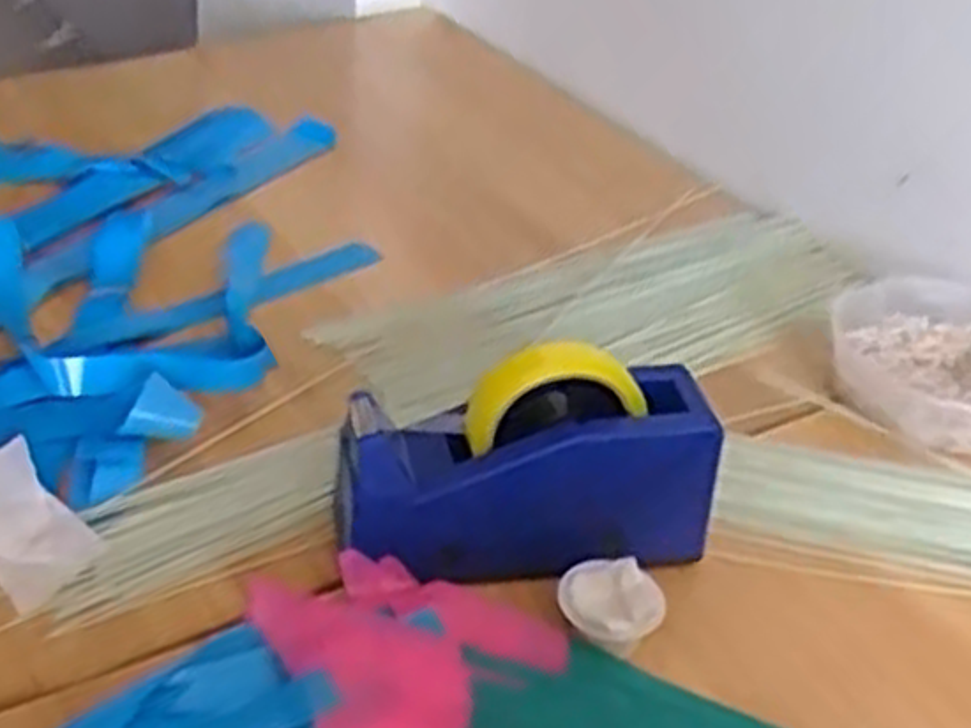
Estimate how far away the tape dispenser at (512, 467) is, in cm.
68.9
